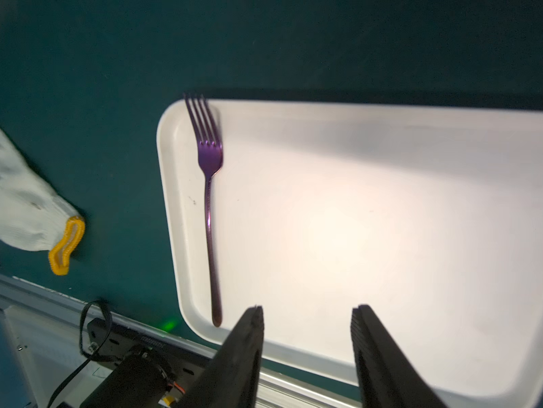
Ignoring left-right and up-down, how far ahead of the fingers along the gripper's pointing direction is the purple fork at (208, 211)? 112 mm forward.
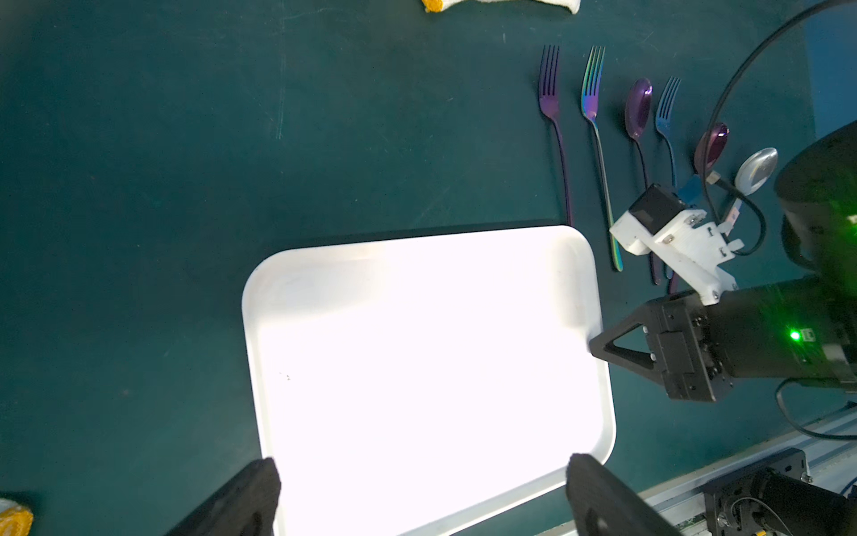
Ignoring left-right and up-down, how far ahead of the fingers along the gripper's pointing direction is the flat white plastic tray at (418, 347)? 137 mm forward.
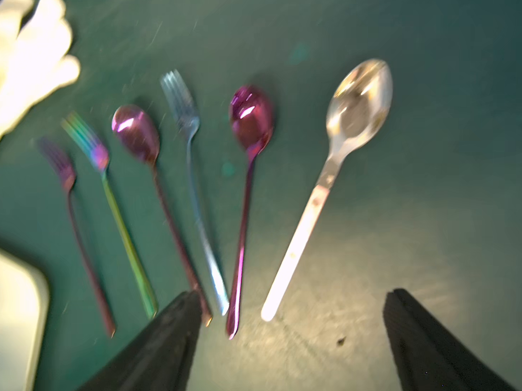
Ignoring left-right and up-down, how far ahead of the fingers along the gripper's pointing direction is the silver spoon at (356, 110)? 123 mm forward.
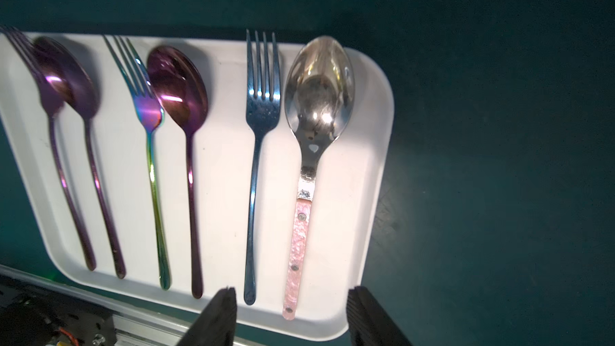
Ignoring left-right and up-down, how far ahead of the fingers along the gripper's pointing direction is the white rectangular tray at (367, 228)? 73 mm forward.
